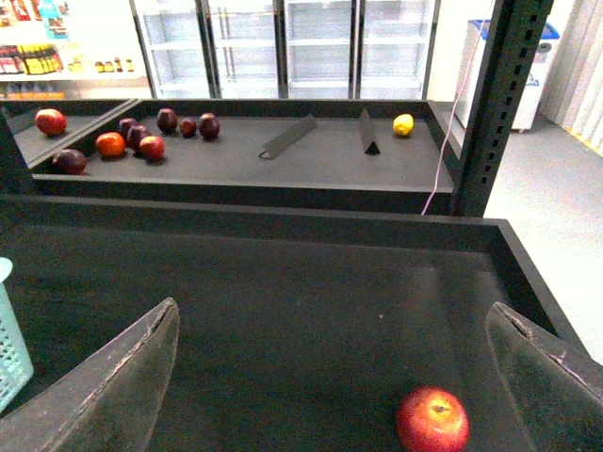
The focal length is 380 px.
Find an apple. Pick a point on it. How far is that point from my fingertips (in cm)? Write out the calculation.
Where the fingertips would meet: at (331, 314), depth: about 10.0 cm
Apple: at (432, 420), depth: about 41.7 cm
Forward = object depth - fingertip depth = 41.7 - 10.0 = 31.7 cm
Right of the fingertips: about 13.9 cm
Down from the fingertips: about 19.0 cm
Total distance = sqrt(forward^2 + right^2 + down^2) = sqrt(31.7^2 + 13.9^2 + 19.0^2) = 39.5 cm
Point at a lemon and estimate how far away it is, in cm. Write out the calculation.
Pixel: (404, 123)
Edge pixels: (403, 114), (403, 137)
Size in pixels = 137 - 114 = 23 px
Physical size: about 8.2 cm
Distance = focal length * physical size / size in pixels = 380 * 8.2 / 23 = 135.5 cm
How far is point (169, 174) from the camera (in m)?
1.113
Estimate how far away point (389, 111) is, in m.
1.480
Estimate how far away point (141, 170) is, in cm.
114.4
